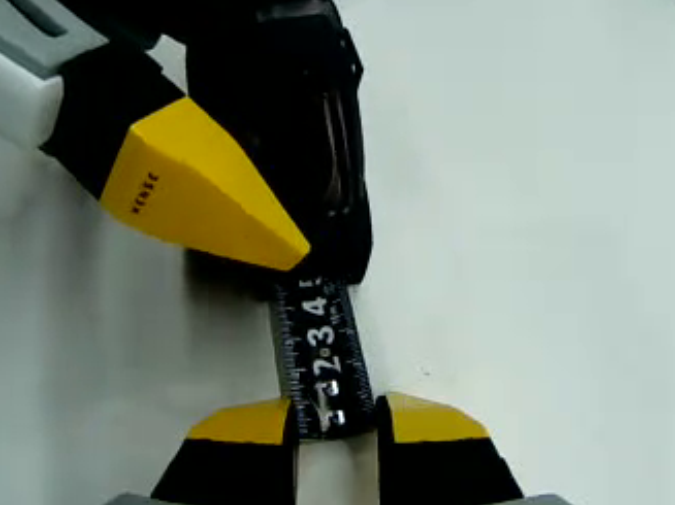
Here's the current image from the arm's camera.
Relative to the camera, the blade at pixel 323,349 sits at a depth of 0.124 m.
Relative to the camera, the spot at pixel 541,450 sits at a depth of 0.118 m.
Relative to the camera, the spot at pixel 378,413 sits at a depth of 0.109 m.
Relative to the camera, the spot at pixel 581,19 sits at a depth of 0.226 m.
